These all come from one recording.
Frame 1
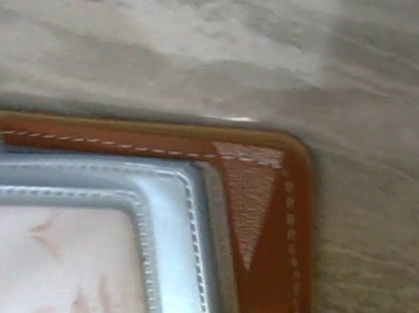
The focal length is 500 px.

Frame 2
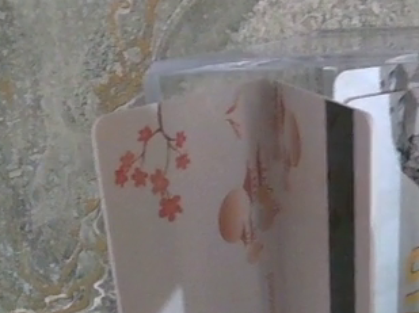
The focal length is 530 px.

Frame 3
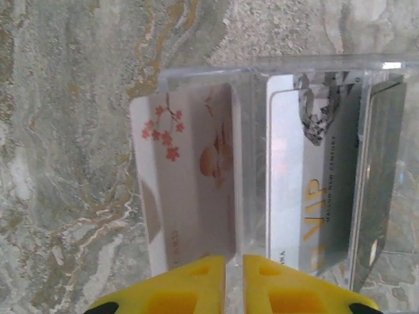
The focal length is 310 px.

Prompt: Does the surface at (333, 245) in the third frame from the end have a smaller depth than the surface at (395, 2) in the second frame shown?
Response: yes

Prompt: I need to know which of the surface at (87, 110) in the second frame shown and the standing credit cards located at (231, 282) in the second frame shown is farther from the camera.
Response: surface at (87, 110) in the second frame shown

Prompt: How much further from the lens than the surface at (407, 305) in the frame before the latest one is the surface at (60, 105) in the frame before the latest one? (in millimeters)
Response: 72

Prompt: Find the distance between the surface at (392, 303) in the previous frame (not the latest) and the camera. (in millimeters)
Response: 110

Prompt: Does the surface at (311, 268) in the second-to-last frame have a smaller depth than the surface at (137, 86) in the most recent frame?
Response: yes

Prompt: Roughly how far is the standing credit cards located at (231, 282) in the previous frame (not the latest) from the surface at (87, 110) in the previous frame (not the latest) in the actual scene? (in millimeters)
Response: 89

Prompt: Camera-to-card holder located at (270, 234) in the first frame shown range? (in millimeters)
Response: 80

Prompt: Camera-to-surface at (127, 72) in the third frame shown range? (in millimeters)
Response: 172

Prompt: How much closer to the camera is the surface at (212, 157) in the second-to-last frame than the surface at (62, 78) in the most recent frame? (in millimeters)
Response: 75

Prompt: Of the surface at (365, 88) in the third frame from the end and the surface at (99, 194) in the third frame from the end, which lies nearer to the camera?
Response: surface at (365, 88) in the third frame from the end

